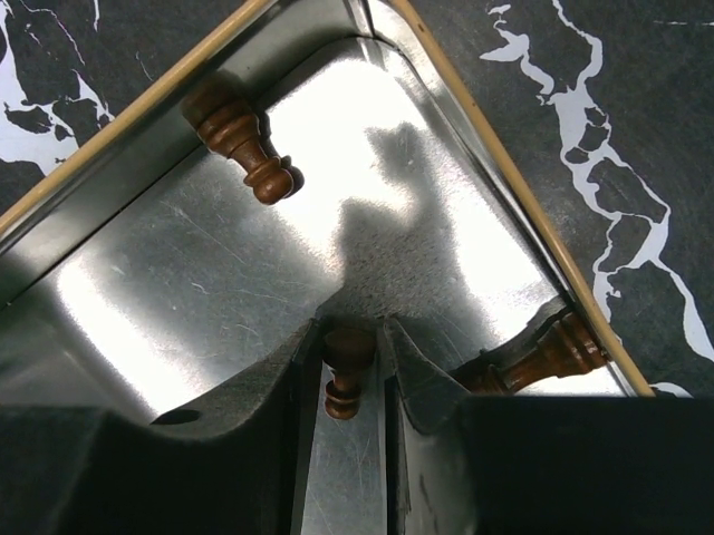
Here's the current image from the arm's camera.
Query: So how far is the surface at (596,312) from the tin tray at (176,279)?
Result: Just about 12.4 cm.
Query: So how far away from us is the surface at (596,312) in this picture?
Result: The camera is 9.3 cm from the surface at (596,312).
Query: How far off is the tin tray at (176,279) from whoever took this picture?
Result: Approximately 15.8 cm.
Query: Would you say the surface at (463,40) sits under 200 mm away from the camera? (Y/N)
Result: Y.
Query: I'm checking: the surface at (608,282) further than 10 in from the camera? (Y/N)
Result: N.
